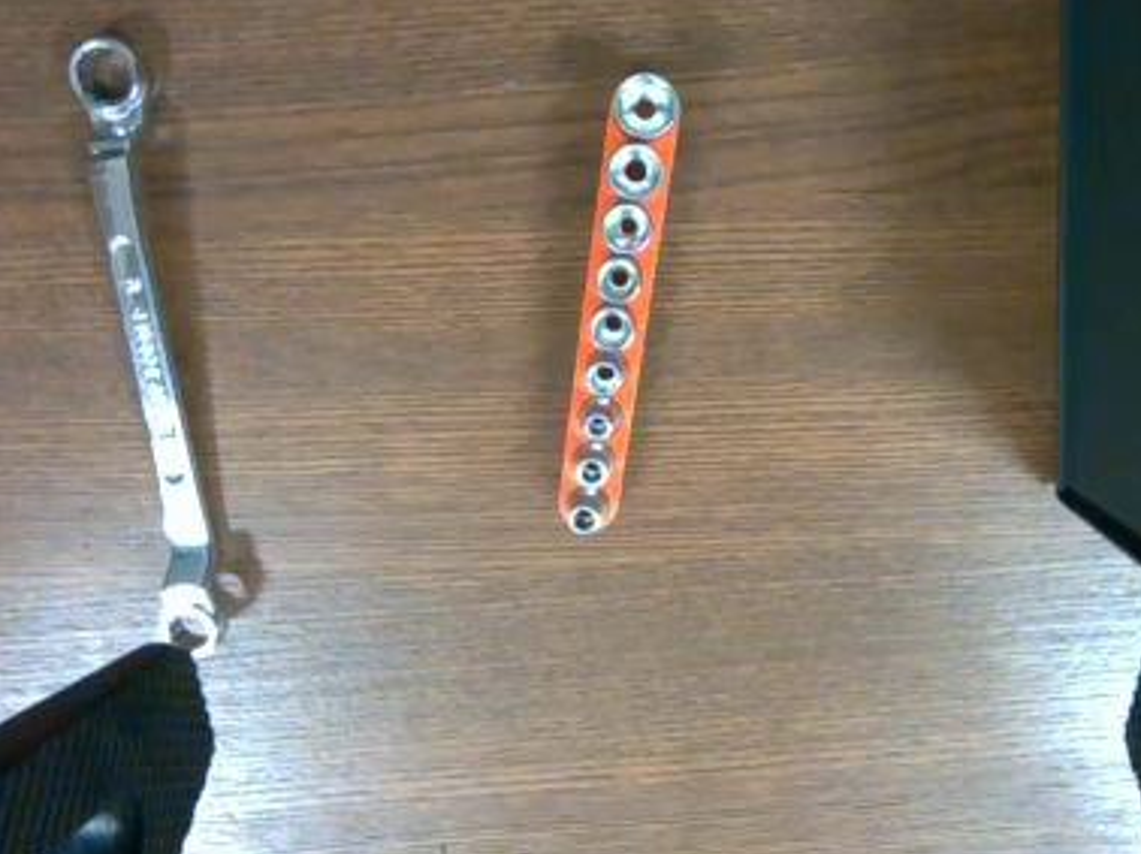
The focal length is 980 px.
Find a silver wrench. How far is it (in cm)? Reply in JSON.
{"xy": [107, 73], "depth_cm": 25.5}
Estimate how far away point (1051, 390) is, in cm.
27.2
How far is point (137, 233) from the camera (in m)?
0.253
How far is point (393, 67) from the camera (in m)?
0.256
